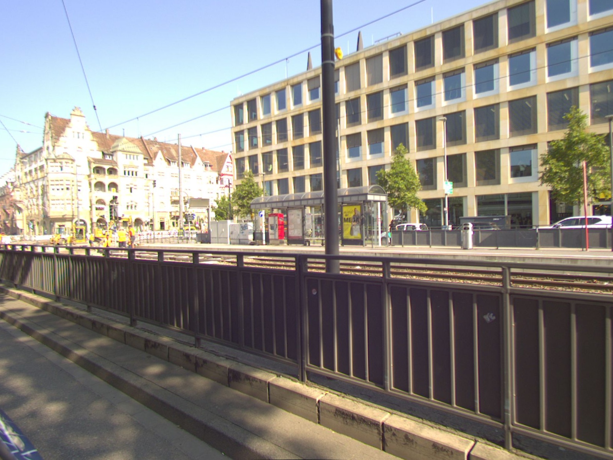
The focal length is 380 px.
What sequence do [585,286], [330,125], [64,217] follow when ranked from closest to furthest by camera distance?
[330,125], [585,286], [64,217]

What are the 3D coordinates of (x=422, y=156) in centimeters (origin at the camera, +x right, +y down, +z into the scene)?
(1107, -674, 3641)

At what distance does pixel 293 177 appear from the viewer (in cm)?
4722

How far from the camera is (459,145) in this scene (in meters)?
34.5

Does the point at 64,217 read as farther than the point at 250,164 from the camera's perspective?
Yes

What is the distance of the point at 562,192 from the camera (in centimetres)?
2306

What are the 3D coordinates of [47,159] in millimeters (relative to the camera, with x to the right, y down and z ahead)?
(-51875, -13762, 75865)

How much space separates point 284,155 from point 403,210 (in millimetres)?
21984

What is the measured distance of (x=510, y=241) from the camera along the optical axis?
1555cm

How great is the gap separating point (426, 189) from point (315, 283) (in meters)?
31.9

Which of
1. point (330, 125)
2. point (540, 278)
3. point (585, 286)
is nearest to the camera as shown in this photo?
point (330, 125)

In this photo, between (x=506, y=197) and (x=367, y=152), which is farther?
(x=367, y=152)

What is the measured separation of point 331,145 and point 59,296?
19.3 feet

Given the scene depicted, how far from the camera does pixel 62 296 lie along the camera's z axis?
21.0 feet

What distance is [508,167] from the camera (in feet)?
105

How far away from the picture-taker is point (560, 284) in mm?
8863

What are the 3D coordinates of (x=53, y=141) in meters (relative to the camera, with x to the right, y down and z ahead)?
(-48.82, -16.59, 73.12)

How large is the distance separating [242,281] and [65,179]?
3136 inches

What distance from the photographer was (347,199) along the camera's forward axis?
1840cm

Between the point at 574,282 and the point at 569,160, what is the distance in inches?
742

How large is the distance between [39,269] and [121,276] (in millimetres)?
3545

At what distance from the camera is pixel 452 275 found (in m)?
11.6

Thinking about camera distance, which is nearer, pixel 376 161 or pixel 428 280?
pixel 428 280
